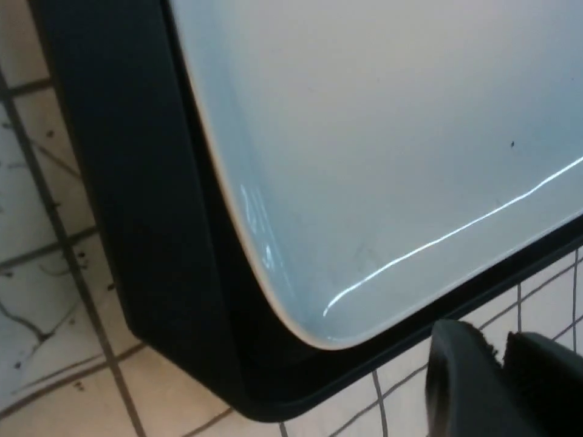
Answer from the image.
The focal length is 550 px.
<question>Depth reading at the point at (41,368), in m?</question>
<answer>0.153</answer>
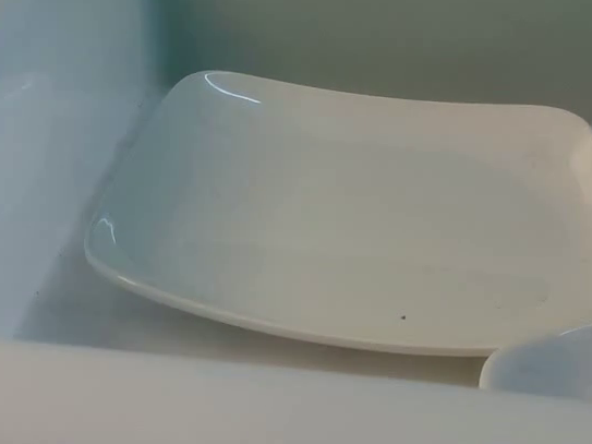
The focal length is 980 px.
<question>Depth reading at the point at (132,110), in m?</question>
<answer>0.555</answer>
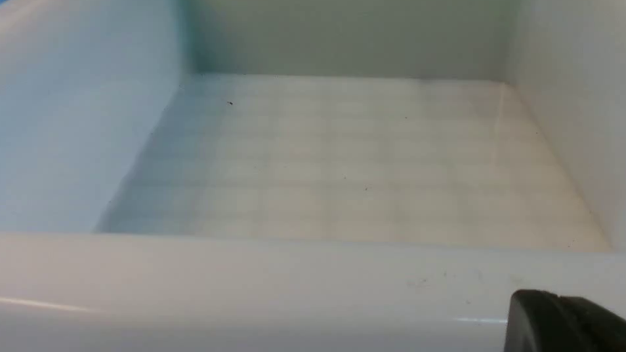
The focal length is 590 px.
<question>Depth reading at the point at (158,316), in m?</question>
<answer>0.130</answer>
